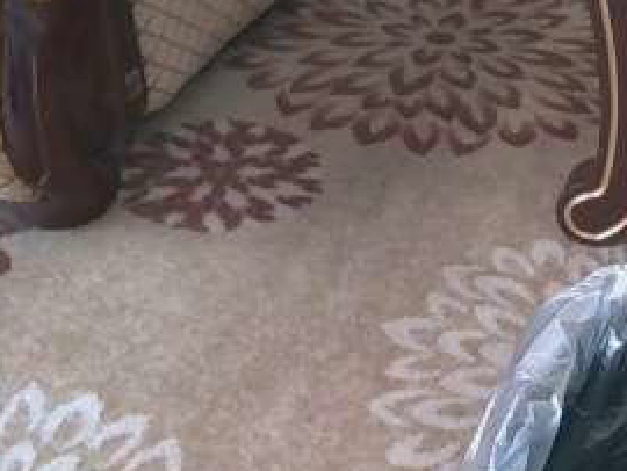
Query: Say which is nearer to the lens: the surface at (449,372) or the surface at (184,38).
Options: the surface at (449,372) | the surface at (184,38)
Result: the surface at (449,372)
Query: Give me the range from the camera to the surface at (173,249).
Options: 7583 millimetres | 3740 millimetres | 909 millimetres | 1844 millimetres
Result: 909 millimetres
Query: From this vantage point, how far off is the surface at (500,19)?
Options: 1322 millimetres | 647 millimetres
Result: 1322 millimetres
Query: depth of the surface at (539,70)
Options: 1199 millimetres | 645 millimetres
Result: 1199 millimetres
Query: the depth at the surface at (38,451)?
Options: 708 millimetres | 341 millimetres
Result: 708 millimetres
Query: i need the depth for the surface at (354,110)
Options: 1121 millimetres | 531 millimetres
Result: 1121 millimetres
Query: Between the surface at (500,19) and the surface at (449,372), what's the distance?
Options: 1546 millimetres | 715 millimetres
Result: 715 millimetres
